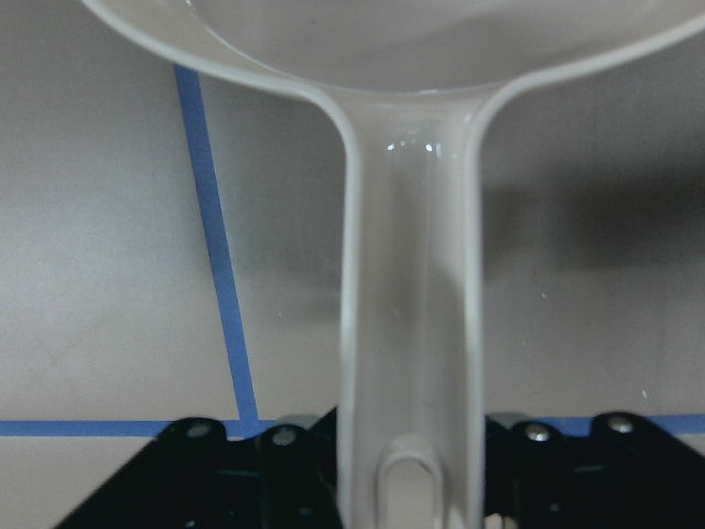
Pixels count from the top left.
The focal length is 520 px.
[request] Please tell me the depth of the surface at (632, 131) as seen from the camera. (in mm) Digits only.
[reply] 195
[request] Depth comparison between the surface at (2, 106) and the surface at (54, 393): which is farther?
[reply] surface at (54, 393)
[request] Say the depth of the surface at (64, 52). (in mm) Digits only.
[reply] 212
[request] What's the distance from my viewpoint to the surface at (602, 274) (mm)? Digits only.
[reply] 211
